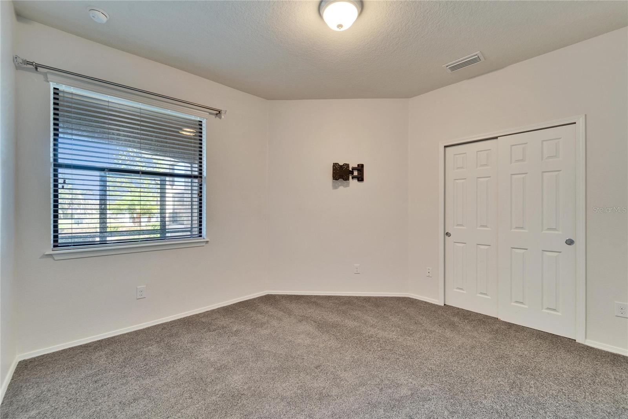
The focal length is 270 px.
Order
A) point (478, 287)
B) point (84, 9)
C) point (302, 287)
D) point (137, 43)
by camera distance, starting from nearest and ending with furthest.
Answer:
point (84, 9) → point (137, 43) → point (478, 287) → point (302, 287)

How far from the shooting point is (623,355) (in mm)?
2174

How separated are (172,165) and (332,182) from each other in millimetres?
1944

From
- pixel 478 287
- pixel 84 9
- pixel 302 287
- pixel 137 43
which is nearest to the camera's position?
pixel 84 9

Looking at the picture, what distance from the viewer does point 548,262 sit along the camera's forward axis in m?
2.62

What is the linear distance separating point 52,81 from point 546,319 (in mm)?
4816

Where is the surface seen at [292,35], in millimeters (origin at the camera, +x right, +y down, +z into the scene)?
(-184, -1466, 2305)

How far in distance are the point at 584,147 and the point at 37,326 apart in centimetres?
477

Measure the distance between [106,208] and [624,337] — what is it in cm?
452

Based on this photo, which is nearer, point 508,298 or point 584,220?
point 584,220

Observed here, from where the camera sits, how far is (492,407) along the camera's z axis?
1602 millimetres

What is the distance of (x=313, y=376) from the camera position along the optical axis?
6.18ft

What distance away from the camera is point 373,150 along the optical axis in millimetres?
3695

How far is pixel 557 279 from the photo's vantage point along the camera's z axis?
2.56m

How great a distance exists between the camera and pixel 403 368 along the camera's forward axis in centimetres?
198

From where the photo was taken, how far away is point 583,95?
2.39m

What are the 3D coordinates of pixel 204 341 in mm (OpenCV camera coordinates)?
(-963, 1156, 2402)

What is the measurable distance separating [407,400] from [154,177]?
287 cm

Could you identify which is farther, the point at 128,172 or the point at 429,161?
the point at 429,161

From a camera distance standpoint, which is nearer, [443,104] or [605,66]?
[605,66]

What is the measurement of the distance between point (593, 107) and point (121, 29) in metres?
4.02

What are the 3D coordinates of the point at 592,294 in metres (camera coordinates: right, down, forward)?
(2.40, 0.73, 2.35)

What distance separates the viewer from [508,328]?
106 inches
